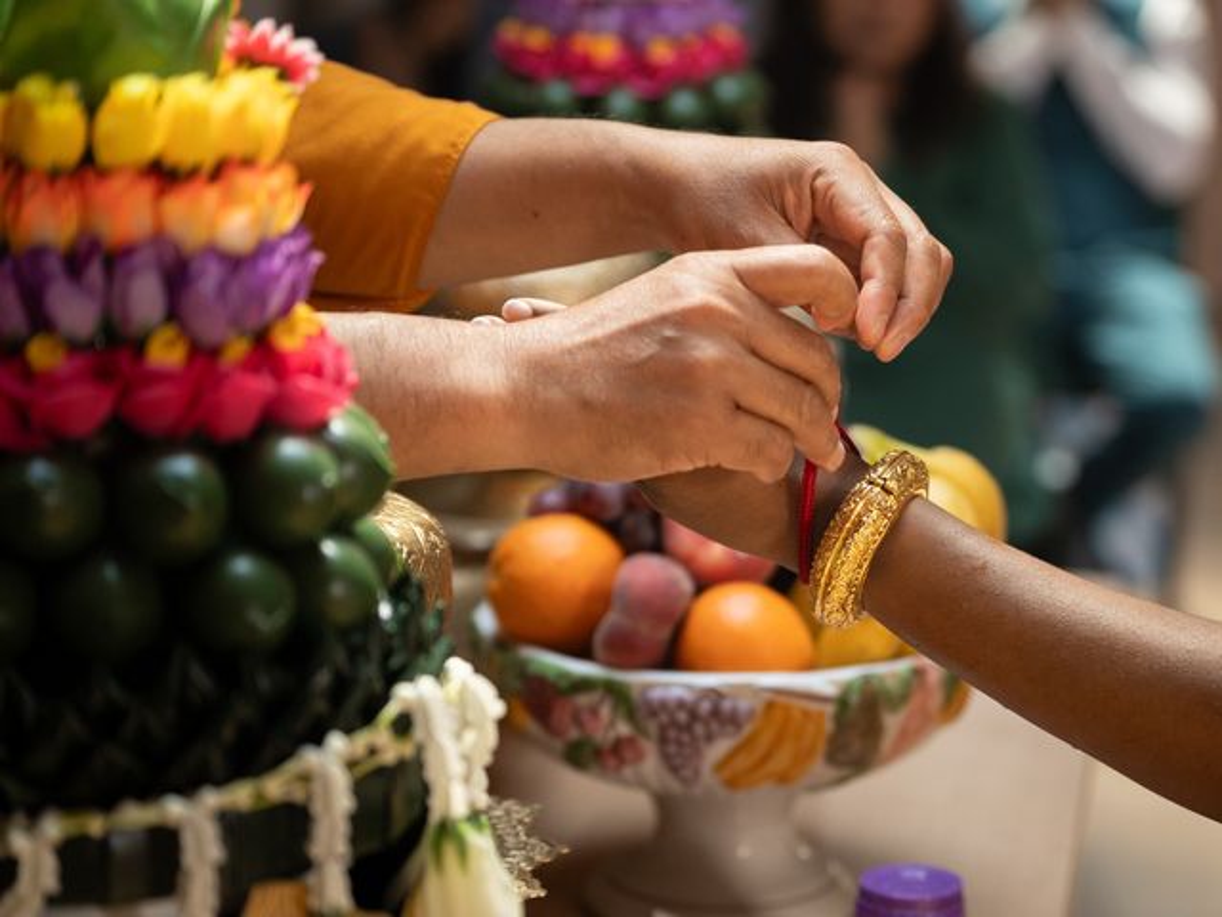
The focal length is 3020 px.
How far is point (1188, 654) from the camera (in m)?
1.275
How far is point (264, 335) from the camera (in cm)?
103.7
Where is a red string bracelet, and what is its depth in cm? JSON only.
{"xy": [810, 507], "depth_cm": 135.7}
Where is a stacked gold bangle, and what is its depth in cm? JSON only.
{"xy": [862, 535], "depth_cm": 133.8}
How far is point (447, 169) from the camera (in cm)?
149.0
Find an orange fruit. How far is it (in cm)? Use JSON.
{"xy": [554, 579], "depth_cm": 147.3}
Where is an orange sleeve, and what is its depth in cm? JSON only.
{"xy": [375, 182], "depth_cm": 148.6}
